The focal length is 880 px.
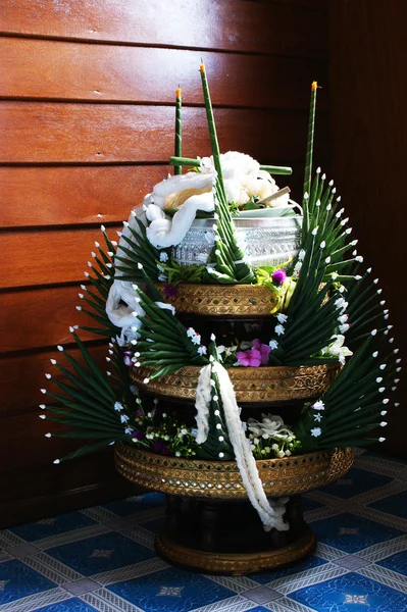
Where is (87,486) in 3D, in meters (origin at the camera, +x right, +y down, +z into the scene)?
(-0.40, 0.63, 3.05)

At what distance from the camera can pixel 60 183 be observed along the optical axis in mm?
2842

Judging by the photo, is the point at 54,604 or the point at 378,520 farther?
the point at 378,520

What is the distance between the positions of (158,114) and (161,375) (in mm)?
1141

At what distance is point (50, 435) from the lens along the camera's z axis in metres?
2.56

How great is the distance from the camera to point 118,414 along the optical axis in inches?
100

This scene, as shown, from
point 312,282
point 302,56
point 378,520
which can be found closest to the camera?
point 312,282

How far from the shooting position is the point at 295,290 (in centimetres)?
231

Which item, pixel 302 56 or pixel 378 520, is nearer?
pixel 378 520

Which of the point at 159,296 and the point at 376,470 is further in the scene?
the point at 376,470

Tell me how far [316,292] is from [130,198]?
0.95 metres

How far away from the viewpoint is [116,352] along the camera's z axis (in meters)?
2.67

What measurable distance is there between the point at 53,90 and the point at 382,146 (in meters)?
1.28

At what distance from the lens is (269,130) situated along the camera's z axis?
336cm

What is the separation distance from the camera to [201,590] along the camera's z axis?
235 centimetres

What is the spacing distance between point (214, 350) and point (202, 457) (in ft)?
0.97

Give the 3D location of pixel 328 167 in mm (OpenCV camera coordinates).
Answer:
(511, -563, 3572)

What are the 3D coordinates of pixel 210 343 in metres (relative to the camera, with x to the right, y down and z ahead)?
(0.02, 0.10, 2.35)

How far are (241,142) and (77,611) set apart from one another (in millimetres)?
1795

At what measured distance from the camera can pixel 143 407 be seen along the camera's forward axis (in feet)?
8.49

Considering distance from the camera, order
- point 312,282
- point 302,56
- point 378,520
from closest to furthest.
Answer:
point 312,282, point 378,520, point 302,56

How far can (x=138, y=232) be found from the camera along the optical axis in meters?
2.49

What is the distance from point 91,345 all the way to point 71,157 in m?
0.63
